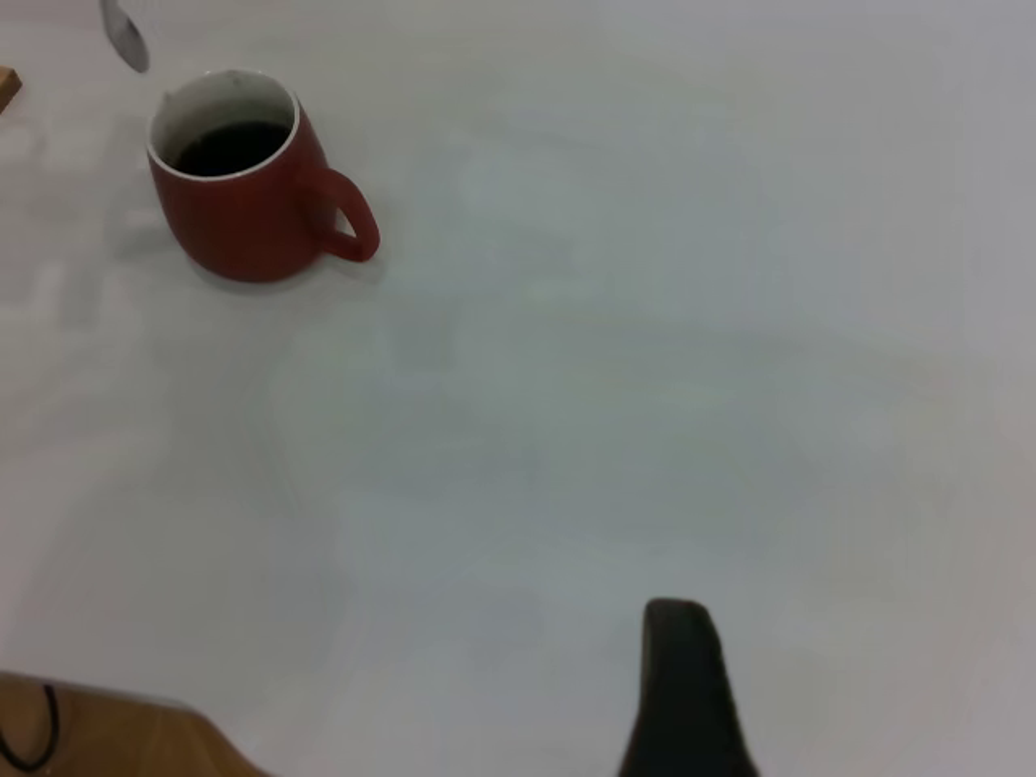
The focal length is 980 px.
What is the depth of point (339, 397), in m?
0.54
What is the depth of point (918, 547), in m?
0.50
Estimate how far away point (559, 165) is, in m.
0.62
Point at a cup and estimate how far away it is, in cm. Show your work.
Location: (243, 203)
Endpoints: (200, 78), (297, 272)
Size in the image = sqrt((297 - 200)^2 + (272 - 78)^2) = 217 px
True size: about 11.5 cm
Distance = focal length * true size / size in the image = 980 * 11.5 / 217 = 51.9 cm
